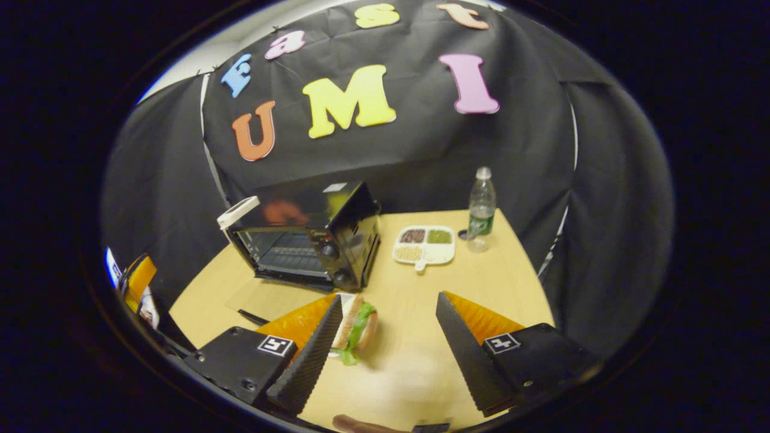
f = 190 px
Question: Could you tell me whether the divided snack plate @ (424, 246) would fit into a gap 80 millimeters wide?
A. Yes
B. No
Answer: B

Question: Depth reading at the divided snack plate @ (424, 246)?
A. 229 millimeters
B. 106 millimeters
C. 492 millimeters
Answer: C

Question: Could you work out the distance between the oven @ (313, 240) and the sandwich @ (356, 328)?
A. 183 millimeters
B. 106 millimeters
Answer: A

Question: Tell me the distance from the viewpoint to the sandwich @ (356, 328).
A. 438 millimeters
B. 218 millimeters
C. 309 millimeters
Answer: B

